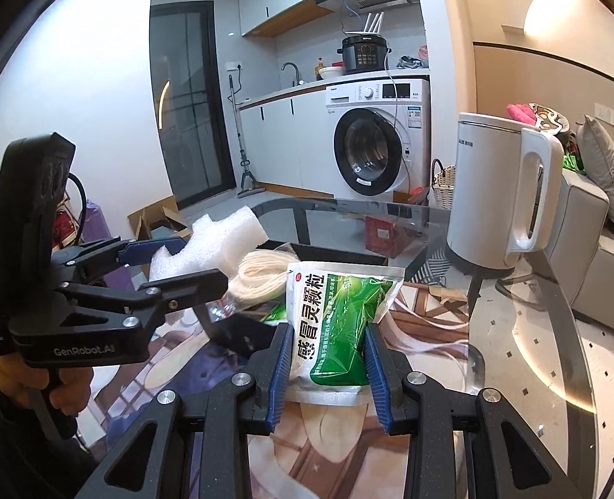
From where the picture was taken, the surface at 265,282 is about twenty-three centimetres away.
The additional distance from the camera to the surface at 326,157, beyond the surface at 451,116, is seventy-one centimetres.
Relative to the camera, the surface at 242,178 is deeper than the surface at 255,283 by two hundred eleven centimetres.
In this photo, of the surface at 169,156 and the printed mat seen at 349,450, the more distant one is the surface at 169,156.
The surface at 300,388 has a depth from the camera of eleven centimetres.
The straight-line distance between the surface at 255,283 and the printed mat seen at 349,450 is sixteen centimetres.
